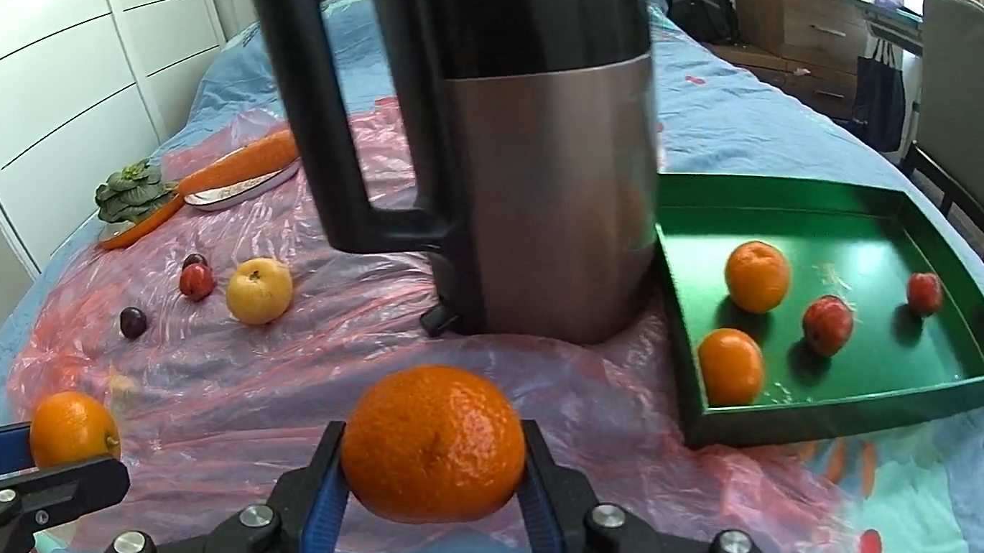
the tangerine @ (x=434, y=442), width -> 0.043 m.
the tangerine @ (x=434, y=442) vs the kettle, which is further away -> The kettle.
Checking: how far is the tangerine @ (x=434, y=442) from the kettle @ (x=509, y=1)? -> 0.153 m.
